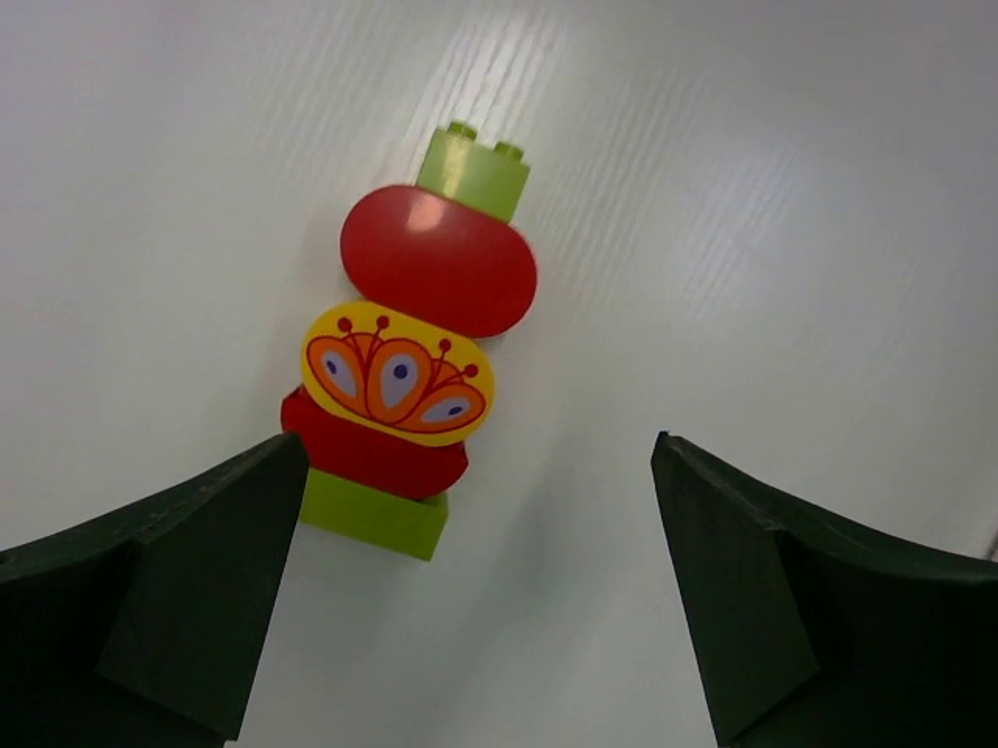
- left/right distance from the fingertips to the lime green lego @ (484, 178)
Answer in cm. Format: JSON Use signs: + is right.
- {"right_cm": 0.1}
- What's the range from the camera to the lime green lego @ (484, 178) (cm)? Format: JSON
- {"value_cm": 18.9}
